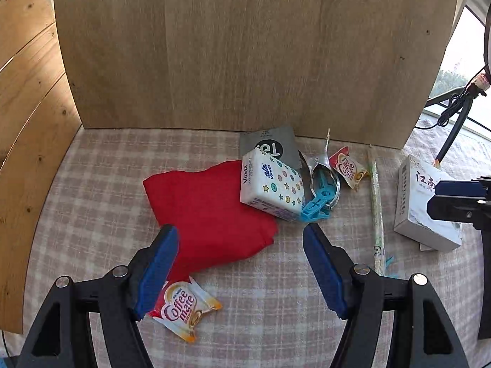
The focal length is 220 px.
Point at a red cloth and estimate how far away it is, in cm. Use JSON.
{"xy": [220, 229], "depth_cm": 18.4}
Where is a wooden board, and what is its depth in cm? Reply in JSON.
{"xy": [197, 28], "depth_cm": 19.4}
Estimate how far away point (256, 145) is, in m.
0.273
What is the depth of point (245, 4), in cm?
17.4
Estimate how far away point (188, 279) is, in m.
0.190
